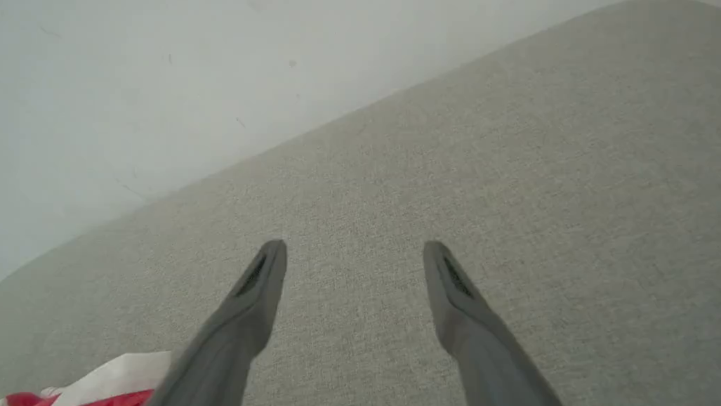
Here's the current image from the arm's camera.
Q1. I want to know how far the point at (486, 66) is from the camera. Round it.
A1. 0.38 m

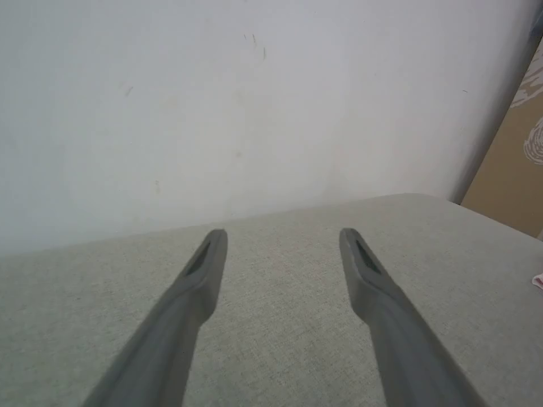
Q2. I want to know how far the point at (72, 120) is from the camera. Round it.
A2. 0.33 m

